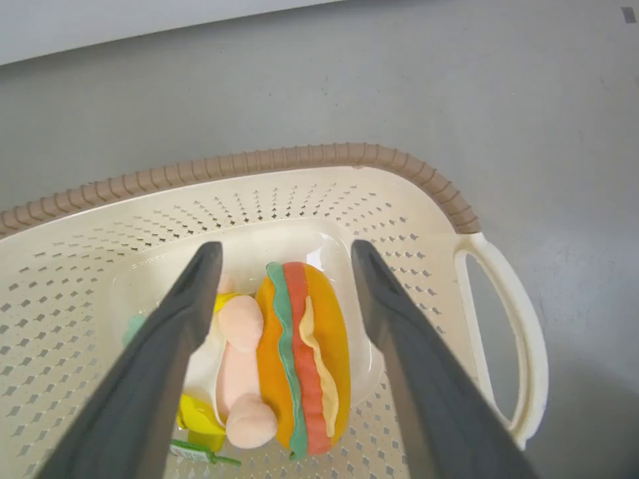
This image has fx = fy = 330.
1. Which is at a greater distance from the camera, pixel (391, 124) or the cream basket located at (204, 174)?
Pixel (391, 124).
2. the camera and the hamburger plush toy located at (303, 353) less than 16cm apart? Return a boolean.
false
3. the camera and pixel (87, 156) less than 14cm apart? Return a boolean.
false
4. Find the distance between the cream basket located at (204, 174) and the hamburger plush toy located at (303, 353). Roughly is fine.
They're about 13cm apart.
